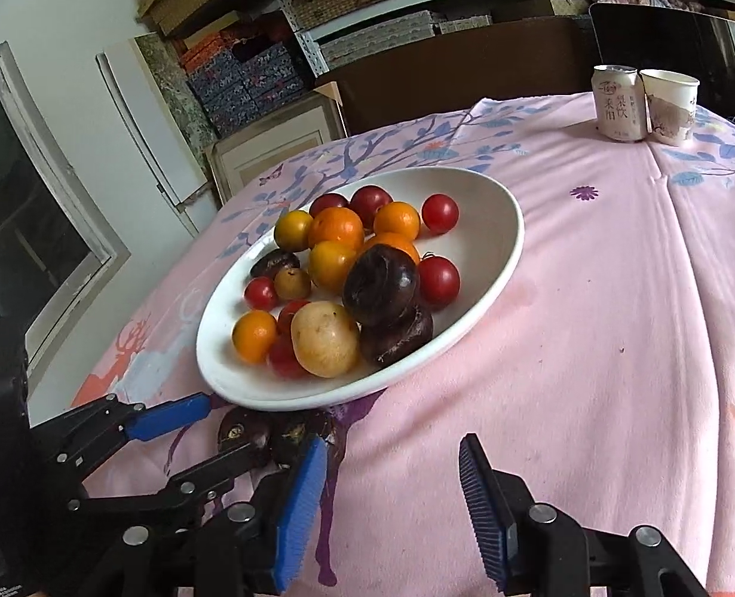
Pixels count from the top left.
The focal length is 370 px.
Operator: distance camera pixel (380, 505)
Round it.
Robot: About 6in.
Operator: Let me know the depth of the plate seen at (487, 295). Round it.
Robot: About 7in.
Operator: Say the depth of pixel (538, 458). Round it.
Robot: About 5in.
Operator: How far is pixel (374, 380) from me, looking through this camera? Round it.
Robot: About 6in.
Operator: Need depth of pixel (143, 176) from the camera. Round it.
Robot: About 49in.
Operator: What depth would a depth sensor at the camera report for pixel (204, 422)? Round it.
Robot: About 10in.
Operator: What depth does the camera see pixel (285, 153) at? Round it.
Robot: About 51in.
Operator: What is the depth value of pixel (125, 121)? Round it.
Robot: About 44in.
